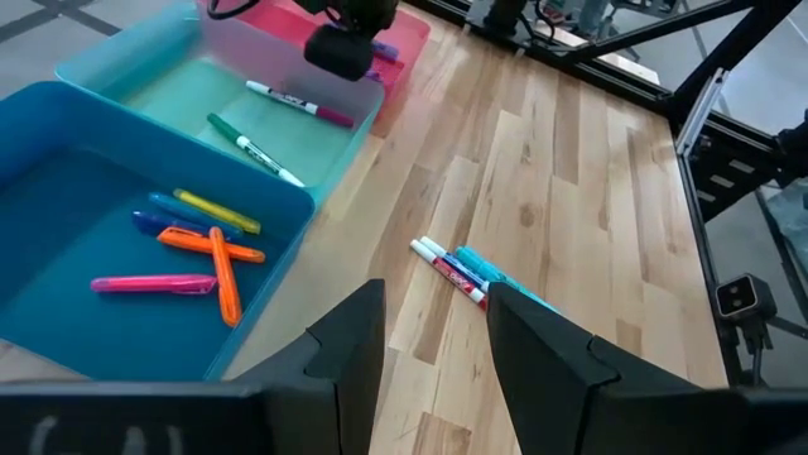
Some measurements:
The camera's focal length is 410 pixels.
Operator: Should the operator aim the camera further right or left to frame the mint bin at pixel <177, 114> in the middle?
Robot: left
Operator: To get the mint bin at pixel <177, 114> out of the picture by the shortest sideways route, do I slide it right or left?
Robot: left
